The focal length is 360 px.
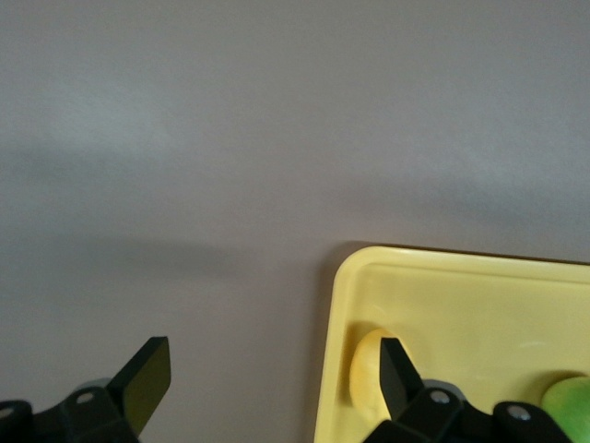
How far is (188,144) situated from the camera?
31.8 centimetres

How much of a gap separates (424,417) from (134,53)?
13.37 inches

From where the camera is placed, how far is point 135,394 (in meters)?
0.12

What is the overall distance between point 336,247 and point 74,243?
247 mm

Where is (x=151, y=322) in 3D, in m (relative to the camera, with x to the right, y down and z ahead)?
(-0.143, 0.095, 0.347)

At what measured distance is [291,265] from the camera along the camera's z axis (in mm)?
335

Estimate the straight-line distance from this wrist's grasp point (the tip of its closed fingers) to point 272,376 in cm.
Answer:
21.0

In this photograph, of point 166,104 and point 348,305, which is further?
point 348,305

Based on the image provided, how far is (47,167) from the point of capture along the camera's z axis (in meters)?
0.32

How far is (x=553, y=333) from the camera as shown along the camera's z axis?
340mm

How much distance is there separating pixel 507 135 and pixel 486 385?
24.1cm

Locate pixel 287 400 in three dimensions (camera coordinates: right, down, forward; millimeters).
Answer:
(-11, 176, 359)

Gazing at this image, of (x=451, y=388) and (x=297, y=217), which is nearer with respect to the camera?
(x=451, y=388)

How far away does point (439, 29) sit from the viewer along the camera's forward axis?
29.8 cm

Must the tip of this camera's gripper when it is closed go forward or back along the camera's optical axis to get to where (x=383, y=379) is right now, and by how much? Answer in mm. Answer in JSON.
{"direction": "back", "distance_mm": 22}

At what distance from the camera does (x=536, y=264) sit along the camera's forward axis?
32.0cm

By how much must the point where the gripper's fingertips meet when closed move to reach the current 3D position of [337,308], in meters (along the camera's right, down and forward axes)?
(0.047, 0.014, 0.164)

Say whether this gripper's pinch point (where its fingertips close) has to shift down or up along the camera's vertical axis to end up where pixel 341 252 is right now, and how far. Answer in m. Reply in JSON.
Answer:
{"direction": "up", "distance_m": 0.037}

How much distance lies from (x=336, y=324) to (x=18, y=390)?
33.1 cm

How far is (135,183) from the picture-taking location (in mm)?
325

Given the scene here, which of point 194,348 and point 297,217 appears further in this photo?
point 194,348

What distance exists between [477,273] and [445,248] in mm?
39

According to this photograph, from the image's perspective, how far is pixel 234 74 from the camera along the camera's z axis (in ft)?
1.01

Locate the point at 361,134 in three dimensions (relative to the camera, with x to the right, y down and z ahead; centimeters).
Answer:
(5.6, -8.0, 31.4)

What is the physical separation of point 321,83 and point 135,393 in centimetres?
27.0

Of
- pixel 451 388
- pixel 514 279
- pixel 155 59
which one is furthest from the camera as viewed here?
pixel 514 279

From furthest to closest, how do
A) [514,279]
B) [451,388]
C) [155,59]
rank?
[514,279], [155,59], [451,388]
